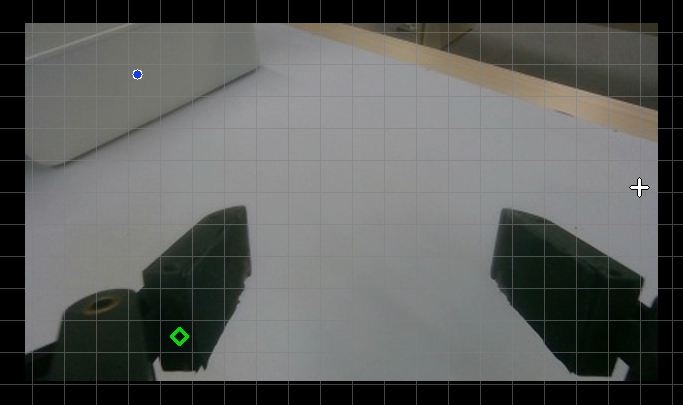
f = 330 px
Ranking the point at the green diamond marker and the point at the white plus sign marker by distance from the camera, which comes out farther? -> The point at the white plus sign marker
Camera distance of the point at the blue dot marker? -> 31.6 cm
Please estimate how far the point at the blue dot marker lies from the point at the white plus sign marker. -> 45.3 cm
